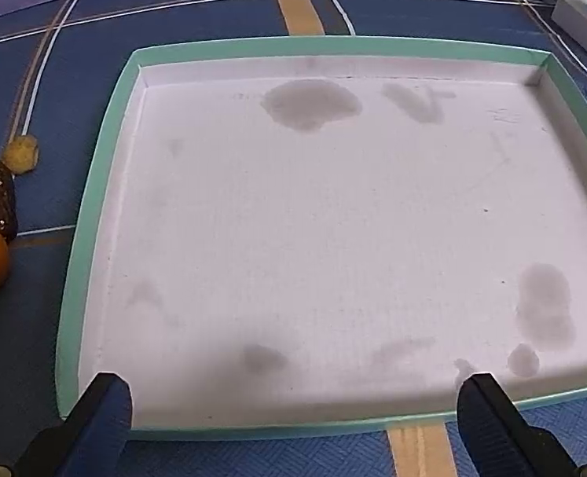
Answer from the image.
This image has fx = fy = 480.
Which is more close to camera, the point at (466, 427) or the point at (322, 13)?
The point at (466, 427).
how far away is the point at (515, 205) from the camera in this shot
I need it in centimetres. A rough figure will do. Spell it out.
Twenty-five centimetres.
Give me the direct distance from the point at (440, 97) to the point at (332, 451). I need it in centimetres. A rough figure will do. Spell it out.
Twenty-three centimetres.
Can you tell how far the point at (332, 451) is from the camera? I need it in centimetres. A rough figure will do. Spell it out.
Eighteen centimetres.
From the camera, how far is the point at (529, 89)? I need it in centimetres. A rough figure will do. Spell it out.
Thirty-one centimetres.
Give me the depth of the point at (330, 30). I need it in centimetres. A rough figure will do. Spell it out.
Thirty-three centimetres.
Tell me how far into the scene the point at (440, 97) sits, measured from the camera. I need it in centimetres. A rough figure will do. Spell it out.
Thirty centimetres.
